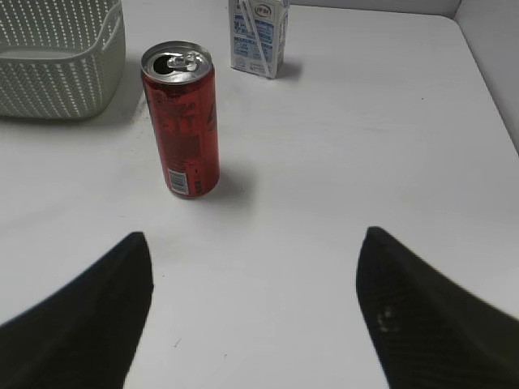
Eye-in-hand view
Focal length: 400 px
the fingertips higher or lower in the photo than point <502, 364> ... higher
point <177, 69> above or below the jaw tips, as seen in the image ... above
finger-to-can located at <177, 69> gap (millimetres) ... 210
